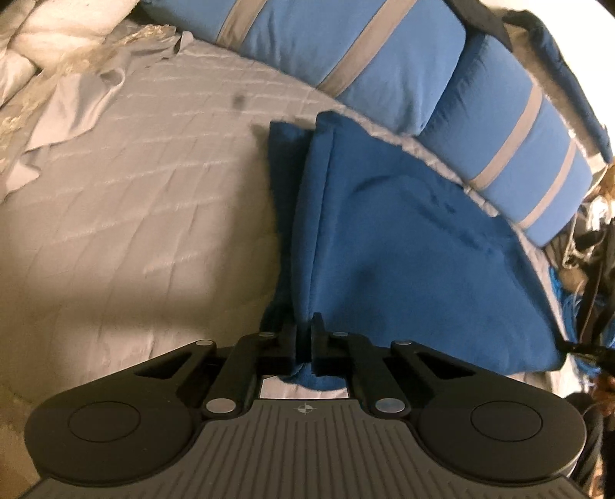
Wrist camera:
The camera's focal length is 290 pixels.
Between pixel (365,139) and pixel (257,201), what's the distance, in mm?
About 156 mm apart.
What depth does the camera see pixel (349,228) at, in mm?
Estimated at 225 mm.
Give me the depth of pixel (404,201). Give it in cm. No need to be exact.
30 cm from the camera.
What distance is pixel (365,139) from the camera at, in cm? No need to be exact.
It's roughly 30 cm from the lens.
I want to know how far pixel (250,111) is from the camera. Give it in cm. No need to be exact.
That's 31 cm.
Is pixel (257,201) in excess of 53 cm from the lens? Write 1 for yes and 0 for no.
0
